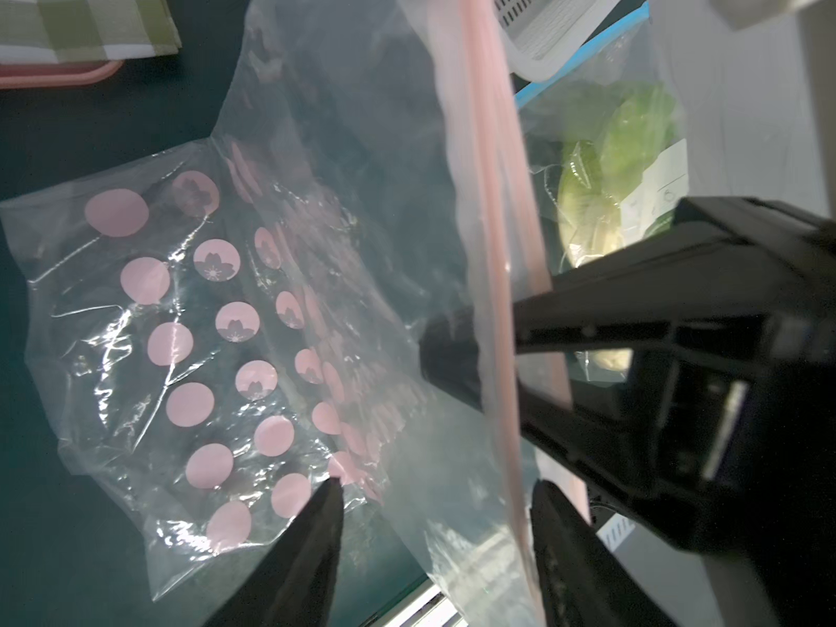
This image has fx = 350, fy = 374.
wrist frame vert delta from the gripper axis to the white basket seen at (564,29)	up by 0.145 m
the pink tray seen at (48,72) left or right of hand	left
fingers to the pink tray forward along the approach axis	0.166 m
